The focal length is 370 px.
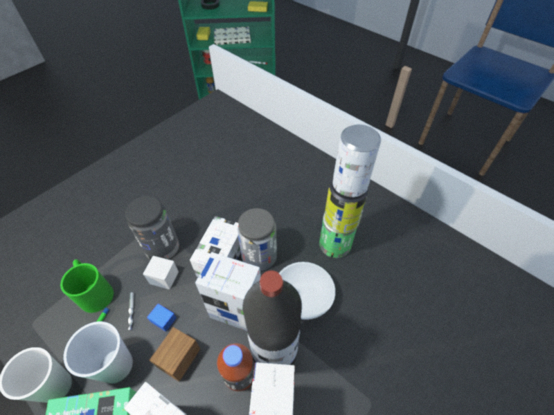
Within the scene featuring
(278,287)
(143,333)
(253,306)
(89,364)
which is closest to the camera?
(278,287)

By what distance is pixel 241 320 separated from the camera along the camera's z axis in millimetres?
710

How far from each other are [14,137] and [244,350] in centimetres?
240.1

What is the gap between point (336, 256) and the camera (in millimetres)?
843

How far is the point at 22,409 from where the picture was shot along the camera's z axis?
1.377 meters

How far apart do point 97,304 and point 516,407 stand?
0.824 m

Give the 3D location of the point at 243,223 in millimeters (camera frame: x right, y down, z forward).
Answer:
(-68, 33, 742)

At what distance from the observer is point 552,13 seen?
1740mm

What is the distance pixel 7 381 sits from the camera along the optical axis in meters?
0.612

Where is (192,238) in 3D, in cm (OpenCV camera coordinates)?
(-20.3, 7.6, 88.6)

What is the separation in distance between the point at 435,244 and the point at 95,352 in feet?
2.499

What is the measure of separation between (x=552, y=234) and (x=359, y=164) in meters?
0.446

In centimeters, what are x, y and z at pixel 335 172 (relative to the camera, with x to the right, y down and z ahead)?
(10.6, -6.3, 66.3)

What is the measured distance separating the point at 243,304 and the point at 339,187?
27.5 centimetres

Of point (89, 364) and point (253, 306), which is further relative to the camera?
point (89, 364)

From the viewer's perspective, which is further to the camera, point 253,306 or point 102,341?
point 102,341

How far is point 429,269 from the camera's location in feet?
2.727

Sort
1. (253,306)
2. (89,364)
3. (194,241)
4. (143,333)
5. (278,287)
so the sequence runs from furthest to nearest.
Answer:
(194,241)
(143,333)
(89,364)
(253,306)
(278,287)

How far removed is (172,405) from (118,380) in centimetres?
24.0

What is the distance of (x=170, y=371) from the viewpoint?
652 mm

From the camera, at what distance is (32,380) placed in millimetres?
665

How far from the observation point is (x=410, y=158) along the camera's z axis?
862mm
